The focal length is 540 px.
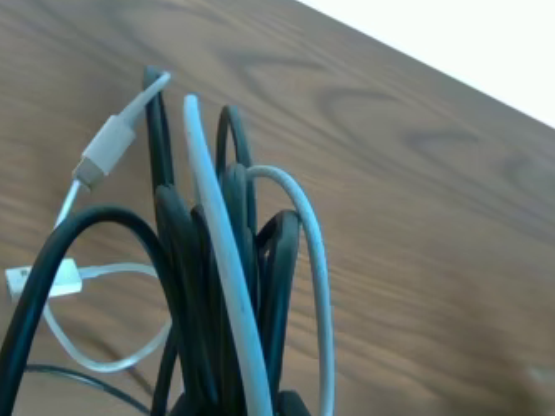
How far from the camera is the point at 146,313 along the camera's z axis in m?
0.369

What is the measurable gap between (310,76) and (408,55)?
0.140 metres

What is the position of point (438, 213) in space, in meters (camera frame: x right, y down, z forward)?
(0.156, 0.006, 0.540)

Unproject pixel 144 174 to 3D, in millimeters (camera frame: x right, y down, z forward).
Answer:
(-100, -25, 404)

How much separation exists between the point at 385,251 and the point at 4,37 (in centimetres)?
35.3

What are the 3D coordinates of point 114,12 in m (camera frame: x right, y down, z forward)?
(-0.133, -0.159, 0.440)

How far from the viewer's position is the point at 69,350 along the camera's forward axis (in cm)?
33.5

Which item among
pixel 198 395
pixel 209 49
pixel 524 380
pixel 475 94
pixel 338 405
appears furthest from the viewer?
pixel 475 94

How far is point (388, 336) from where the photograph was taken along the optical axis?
0.461m

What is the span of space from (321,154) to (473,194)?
18.4cm

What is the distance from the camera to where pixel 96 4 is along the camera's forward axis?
0.434 m

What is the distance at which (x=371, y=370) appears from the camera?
0.442 m

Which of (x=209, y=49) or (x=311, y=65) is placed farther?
(x=311, y=65)

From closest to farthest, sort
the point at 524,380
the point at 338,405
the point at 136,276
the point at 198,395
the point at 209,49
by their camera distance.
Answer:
the point at 198,395
the point at 136,276
the point at 338,405
the point at 209,49
the point at 524,380

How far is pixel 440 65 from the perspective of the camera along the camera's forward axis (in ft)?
2.006

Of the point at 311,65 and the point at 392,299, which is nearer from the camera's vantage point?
the point at 392,299

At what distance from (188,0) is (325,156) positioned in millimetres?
182

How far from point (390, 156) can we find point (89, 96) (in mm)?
283

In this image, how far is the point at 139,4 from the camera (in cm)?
45.4

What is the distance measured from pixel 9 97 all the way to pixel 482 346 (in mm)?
451

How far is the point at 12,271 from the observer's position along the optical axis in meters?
0.335

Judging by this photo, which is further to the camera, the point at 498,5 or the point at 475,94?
the point at 475,94

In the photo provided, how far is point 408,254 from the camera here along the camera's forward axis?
0.503 meters
